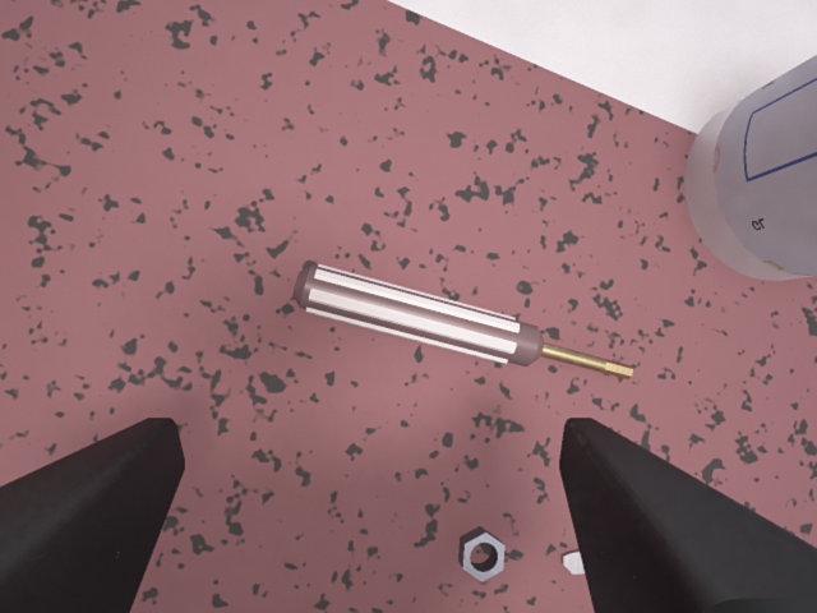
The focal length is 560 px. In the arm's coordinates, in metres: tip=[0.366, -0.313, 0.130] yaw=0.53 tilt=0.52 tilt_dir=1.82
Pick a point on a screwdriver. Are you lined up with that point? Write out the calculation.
Screwdriver: pixel (434, 321)
Spot straight below the gripper: (357, 413)
Error right in the image ≈ 0.022 m
Error up in the image ≈ 0.029 m
Image right, in the arm's axes = (cos(yaw), sin(yaw)) = (cos(0.53), sin(0.53)) = (0.863, 0.506)
Image up, in the arm's axes = (-sin(yaw), cos(yaw)) = (-0.506, 0.863)
Move = error right * image right + error up * image up = 0.022 * (0.863, 0.506) + 0.029 * (-0.506, 0.863) = (0.004, 0.036) m
Target = tip + move = (0.366, -0.313) + (0.004, 0.036) = (0.370, -0.277) m
Length of the move = sqrt(0.004^2 + 0.036^2) = 0.036 m
Lined up (within 0.02 m)? 0.036 >= 0.02, so no
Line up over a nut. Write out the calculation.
Nut: pixel (493, 560)
Spot straight below the gripper: (357, 413)
Error right in the image ≈ 0.043 m
Error up in the image ≈ -0.046 m
Image right, in the arm's axes = (cos(yaw), sin(yaw)) = (cos(0.53), sin(0.53)) = (0.863, 0.506)
Image up, in the arm's axes = (-sin(yaw), cos(yaw)) = (-0.506, 0.863)
Move = error right * image right + error up * image up = 0.043 * (0.863, 0.506) + (-0.046) * (-0.506, 0.863) = (0.060, -0.018) m
Target = tip + move = (0.366, -0.313) + (0.060, -0.018) = (0.426, -0.331) m
Length of the move = sqrt(0.060^2 + (-0.018)^2) = 0.063 m
Lined up before moving (within 0.02 m)? 0.063 >= 0.02, so no
